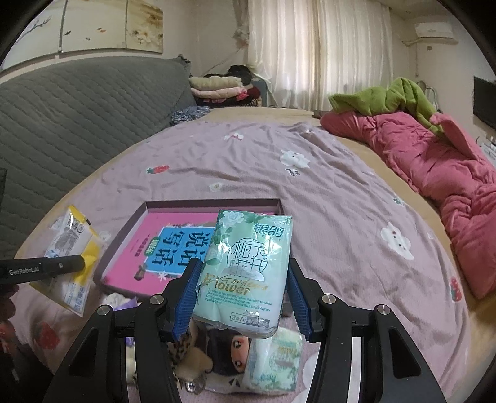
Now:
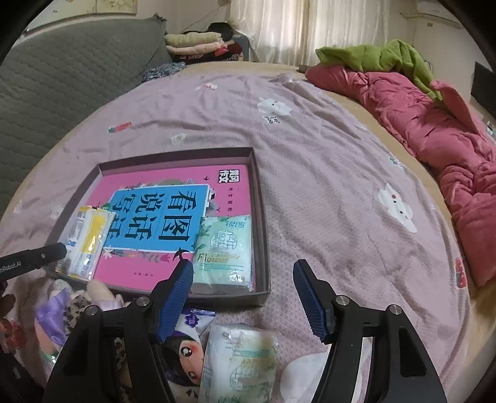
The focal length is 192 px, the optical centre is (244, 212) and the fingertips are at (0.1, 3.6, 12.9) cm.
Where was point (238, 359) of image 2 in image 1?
[275, 345]
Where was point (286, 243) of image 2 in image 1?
[306, 272]
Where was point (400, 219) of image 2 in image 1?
[398, 250]
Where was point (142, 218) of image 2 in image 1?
[192, 251]
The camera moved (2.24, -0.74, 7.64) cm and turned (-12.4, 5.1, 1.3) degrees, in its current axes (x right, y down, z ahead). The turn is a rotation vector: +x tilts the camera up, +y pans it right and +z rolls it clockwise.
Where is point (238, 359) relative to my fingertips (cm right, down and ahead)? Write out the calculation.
Same point in image 1: (275, 345)
Lens distortion: large, but it has little effect on this depth
With the camera's turn undone = (275, 345) rotated by (12.4, -5.1, -1.3) degrees = (257, 289)
Shift in y = 289 - 359 = -70 px
Pixels from centre = 289 - 212 = 77 px
Depth = (focal length · move down - pixels from centre · move ahead) / shift = (192 · (-0.74) - 77 · 7.64) / (-70) = (-142.08 - 588.28) / (-70) = -730.36 / (-70) = 10.4 cm
Right of the camera ≈ -0.4 cm
Down from the camera ≈ 10.1 cm
From the fingertips = (right, down, depth) - fingertips = (-0.4, 10.1, 10.4) - (0.1, 3.6, 12.9) = (-0.5, 6.5, -2.5) cm
Between the fingers? no
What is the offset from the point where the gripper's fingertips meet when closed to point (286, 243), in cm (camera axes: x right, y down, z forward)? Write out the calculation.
Same point in image 1: (306, 272)
Lens distortion: too large to triangulate
Depth ≈ 20.8 cm
Right of the camera ≈ 4.7 cm
Down from the camera ≈ 3.4 cm
From the fingertips = (right, down, depth) - fingertips = (4.7, 3.4, 20.8) - (0.1, 3.6, 12.9) = (4.6, -0.2, 7.9) cm
Between the fingers? no
